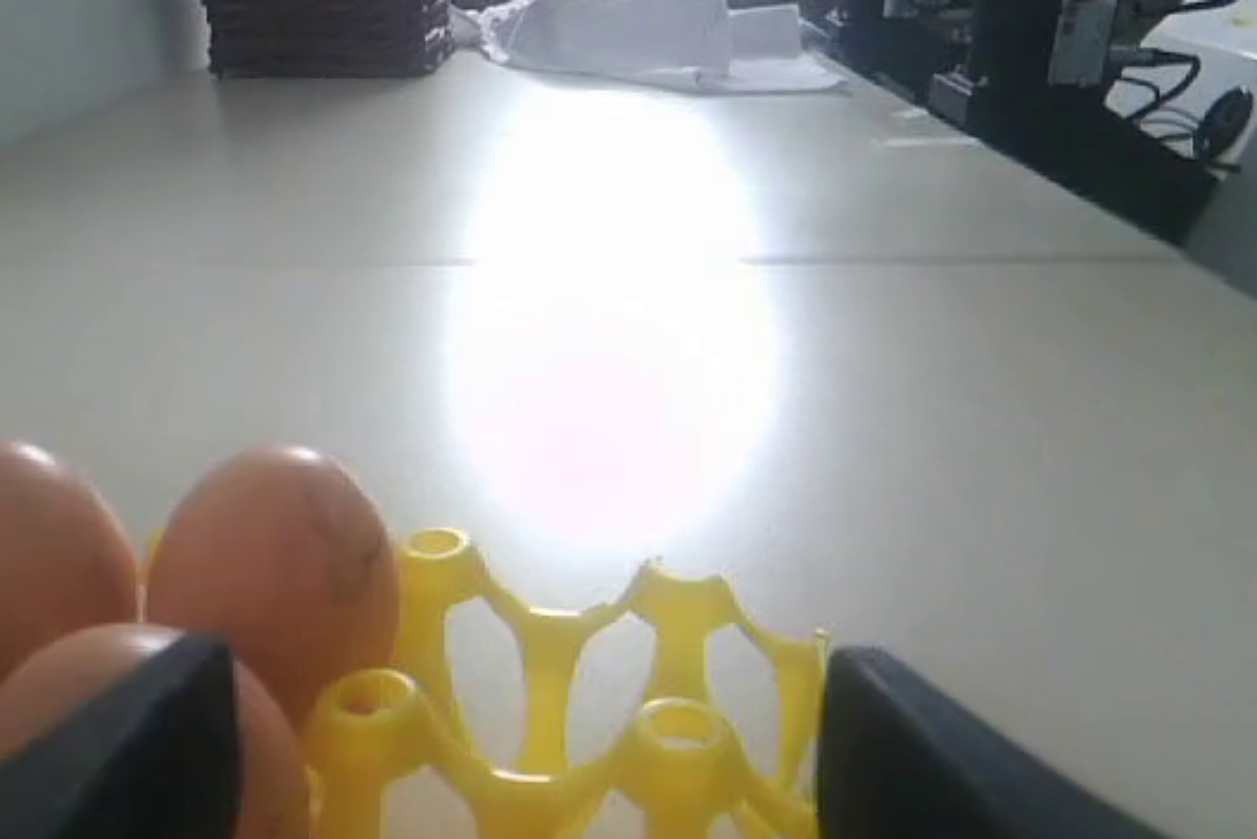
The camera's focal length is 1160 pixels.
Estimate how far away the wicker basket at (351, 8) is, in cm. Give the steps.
Actual size: about 25.9 cm
Endpoints: (205, 8), (452, 8)
Apparent size = 452 - 205 = 247 px
Depth = focal length * actual size / apparent size = 1160 * 25.9 / 247 = 121.6 cm
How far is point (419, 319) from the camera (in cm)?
53.1
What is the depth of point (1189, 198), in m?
1.061
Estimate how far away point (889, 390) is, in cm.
44.5
